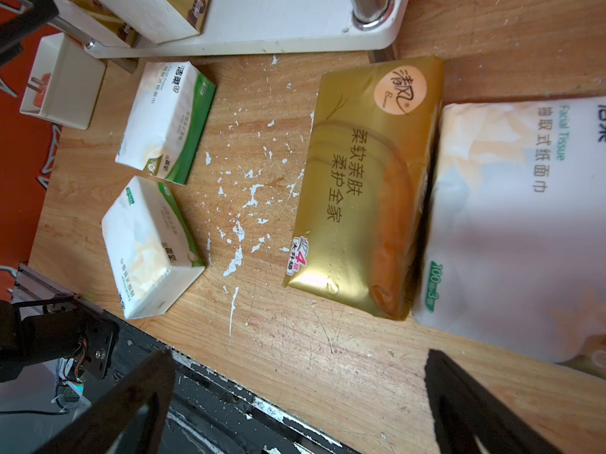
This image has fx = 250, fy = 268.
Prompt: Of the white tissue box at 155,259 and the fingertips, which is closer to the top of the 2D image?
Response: The white tissue box at 155,259.

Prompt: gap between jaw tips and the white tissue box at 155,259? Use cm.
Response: 23.9 cm.

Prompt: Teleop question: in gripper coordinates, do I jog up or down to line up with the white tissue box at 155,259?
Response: Down.

